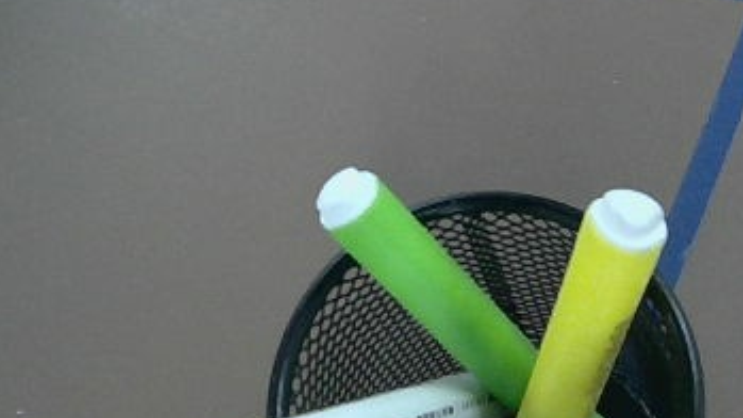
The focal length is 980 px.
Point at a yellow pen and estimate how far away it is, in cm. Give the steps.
Position in the image: (620, 235)
Edges: (543, 336), (612, 365)
Span in the image = sqrt((612 - 543)**2 + (365 - 336)**2) = 75 px
Real span ~ 1.4 cm
Distance = focal length * real span / span in the image = 980 * 1.4 / 75 = 18.3 cm
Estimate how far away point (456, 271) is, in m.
0.209
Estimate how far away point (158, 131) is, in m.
0.382
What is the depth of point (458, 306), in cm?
20.6
